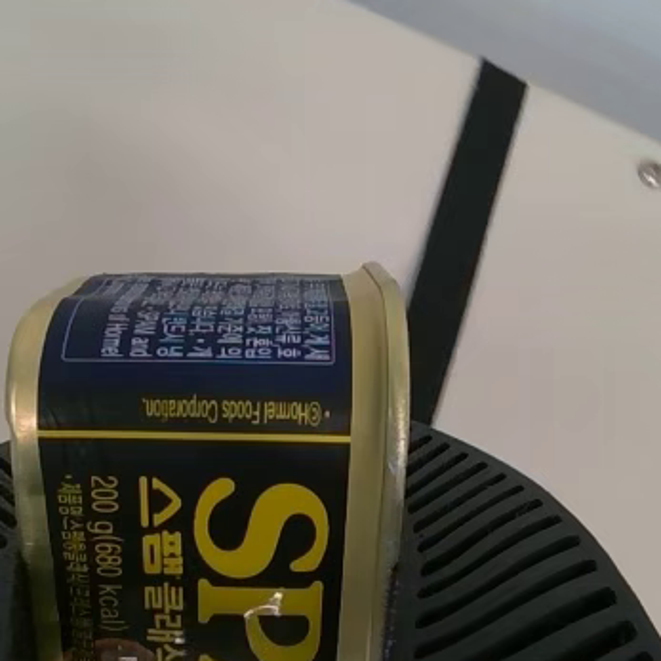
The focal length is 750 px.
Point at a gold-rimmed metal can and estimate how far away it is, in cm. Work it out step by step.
Location: (197, 610)
Edge pixels: (29, 570), (389, 570)
Size in the image = 389 - 29 = 360 px
Physical size ≈ 4.4 cm
Distance = focal length · physical size / size in the image = 750 · 4.4 / 360 = 9.2 cm
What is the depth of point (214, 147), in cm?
29.2
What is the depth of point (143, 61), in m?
0.297
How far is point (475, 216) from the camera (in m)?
0.307
